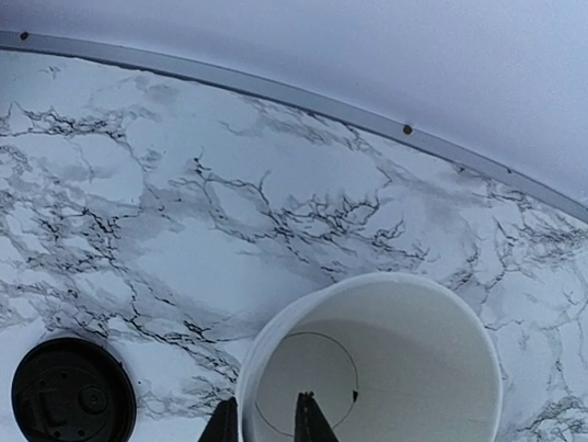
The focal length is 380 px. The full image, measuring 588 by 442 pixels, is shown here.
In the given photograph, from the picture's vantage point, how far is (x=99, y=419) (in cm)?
18.8

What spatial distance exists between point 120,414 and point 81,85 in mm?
264

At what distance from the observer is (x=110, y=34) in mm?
298

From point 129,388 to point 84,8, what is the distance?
31.8 cm

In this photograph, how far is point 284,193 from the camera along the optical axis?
284mm

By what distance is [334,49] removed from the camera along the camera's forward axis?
0.287 metres

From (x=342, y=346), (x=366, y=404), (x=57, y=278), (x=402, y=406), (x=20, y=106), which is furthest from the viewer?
(x=20, y=106)

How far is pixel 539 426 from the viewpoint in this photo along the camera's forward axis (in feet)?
0.878

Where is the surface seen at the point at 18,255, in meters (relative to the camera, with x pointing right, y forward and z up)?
(-0.199, 0.222, -0.025)

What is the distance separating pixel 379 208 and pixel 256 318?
0.129m

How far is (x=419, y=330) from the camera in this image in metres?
0.136

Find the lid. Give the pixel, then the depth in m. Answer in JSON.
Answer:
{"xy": [73, 399], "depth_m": 0.188}

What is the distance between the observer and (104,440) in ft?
0.607

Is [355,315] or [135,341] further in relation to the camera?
[135,341]

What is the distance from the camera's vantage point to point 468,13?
0.223 meters

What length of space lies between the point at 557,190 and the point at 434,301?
370mm

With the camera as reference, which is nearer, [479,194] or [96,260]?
[96,260]

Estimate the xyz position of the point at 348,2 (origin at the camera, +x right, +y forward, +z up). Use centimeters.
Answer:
(4.2, 24.0, 15.6)

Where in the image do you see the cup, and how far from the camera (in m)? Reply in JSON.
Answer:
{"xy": [381, 380], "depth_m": 0.167}
